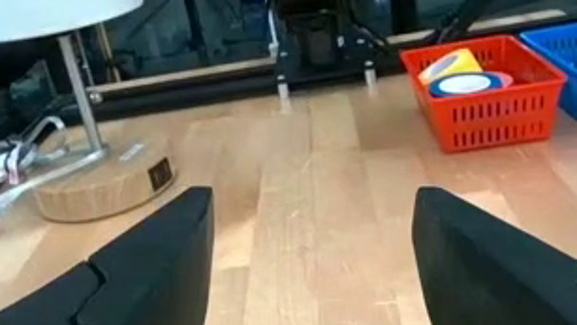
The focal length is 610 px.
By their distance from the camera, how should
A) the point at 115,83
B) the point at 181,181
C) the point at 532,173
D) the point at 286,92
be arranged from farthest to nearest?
the point at 115,83
the point at 286,92
the point at 181,181
the point at 532,173

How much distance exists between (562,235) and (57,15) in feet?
1.294

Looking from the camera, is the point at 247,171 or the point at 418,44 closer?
the point at 247,171

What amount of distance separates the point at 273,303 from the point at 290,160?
21.1 cm

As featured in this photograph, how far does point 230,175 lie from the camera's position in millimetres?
574

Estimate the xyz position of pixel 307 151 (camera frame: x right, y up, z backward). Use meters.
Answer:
(0.017, 0.012, -0.594)

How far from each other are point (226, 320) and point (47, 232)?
230mm

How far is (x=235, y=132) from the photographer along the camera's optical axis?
67.2 cm

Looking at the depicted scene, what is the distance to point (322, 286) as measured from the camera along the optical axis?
15.76 inches

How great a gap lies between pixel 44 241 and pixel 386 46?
45.2cm

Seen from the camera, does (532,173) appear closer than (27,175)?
Yes

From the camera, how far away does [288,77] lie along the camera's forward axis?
29.71 inches

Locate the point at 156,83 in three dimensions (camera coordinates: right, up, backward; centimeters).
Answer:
(-18.8, 11.3, -85.3)

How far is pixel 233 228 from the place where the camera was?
0.486 meters

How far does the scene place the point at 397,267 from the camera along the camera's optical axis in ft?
1.326

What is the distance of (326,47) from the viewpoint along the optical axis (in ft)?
2.435

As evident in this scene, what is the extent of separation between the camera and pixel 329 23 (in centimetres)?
72.6

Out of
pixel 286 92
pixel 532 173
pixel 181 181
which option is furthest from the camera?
pixel 286 92

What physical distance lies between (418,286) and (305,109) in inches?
13.61

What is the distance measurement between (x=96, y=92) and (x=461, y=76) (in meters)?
0.529

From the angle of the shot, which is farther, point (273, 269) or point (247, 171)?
point (247, 171)

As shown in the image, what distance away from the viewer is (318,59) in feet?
2.477

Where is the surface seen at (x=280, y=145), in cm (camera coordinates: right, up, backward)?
(-0.9, 1.8, -61.9)
